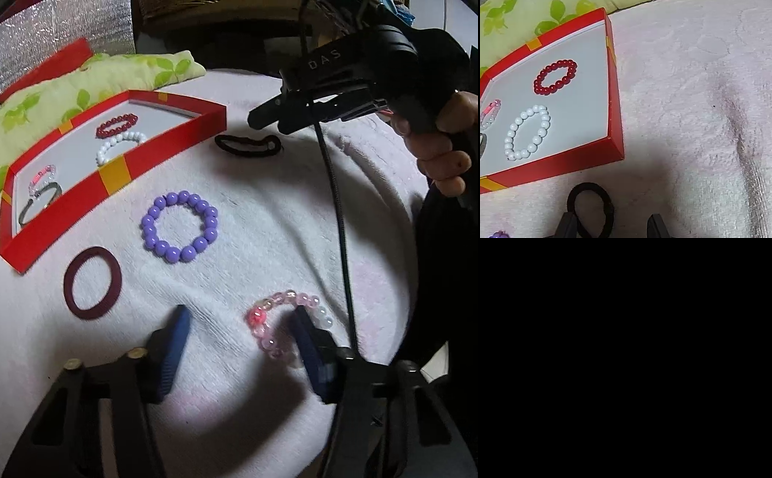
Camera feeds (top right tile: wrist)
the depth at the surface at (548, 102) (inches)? 10.0 inches
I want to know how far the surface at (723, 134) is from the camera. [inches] 6.4 inches
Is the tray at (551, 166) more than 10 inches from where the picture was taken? no
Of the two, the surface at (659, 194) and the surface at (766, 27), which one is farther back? the surface at (766, 27)
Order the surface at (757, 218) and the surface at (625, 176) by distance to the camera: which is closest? the surface at (757, 218)
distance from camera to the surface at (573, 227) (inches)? 4.0 inches
